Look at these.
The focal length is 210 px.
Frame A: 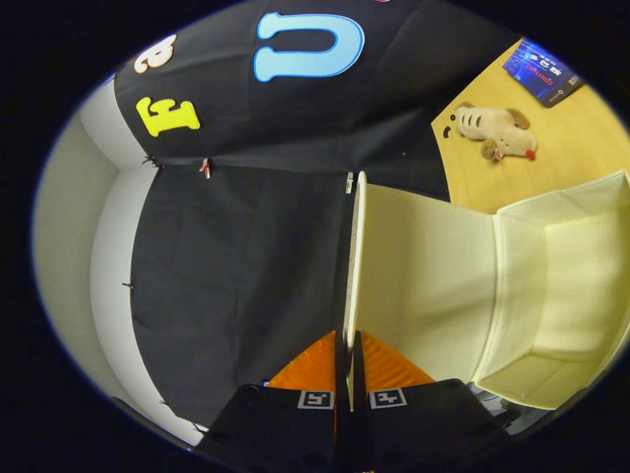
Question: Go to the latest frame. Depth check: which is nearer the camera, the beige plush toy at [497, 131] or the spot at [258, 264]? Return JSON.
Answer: {"value": "beige plush toy at [497, 131]"}

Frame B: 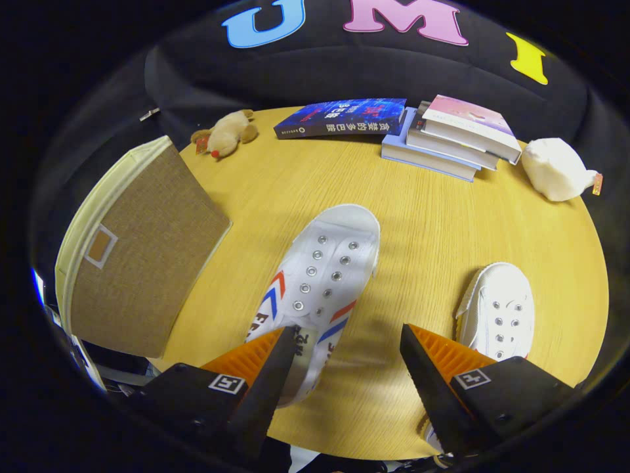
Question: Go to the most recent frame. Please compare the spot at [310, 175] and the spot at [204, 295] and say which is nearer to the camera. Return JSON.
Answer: {"value": "spot at [204, 295]"}

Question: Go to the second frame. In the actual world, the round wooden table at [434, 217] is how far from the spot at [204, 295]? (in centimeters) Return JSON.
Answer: {"value_cm": 33.0}

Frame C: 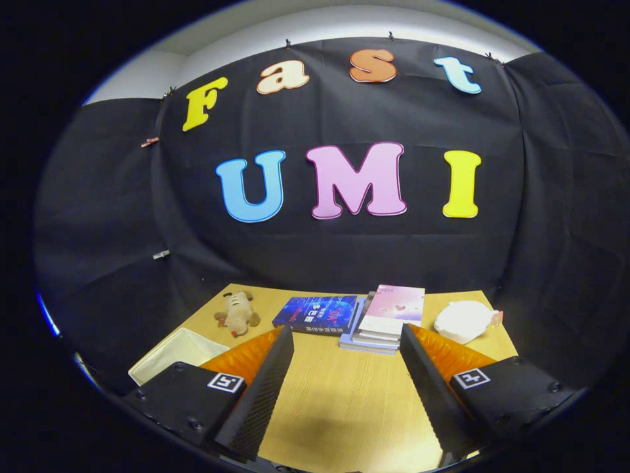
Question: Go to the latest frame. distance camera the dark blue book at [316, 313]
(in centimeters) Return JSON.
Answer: {"value_cm": 63.9}

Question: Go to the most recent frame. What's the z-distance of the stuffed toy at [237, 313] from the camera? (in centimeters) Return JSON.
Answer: {"value_cm": 68.5}

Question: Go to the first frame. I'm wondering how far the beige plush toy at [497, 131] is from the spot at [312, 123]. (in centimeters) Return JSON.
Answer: {"value_cm": 66.9}

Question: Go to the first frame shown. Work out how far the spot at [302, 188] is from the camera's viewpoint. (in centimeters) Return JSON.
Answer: {"value_cm": 94.2}

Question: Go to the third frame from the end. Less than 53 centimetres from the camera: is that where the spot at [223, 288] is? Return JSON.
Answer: {"value": false}

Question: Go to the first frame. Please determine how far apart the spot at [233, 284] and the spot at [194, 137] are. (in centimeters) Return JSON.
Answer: {"value_cm": 80.3}

